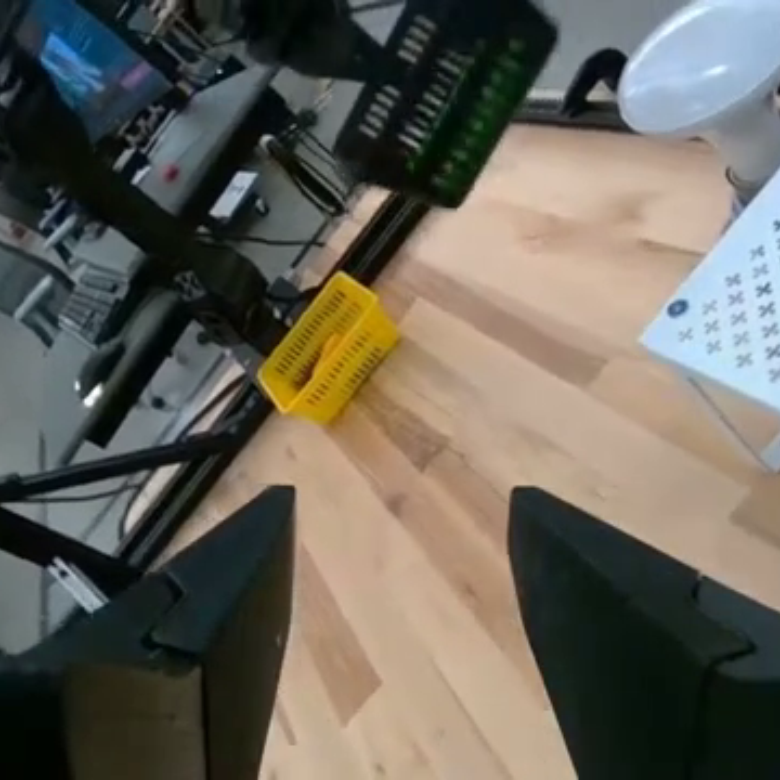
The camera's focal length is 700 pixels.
The black basket at (414, 139) left of the gripper? Format: JSON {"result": false}
I'm the arm. In my wrist camera, how far is the black basket at (414, 139) above or below where I'm pointing in centimeters? Format: JSON Count down as positive. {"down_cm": -5.1}
What's the forward offset of the black basket at (414, 139) from the fingertips along the tool axis in centimeters? Format: JSON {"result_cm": 34.1}
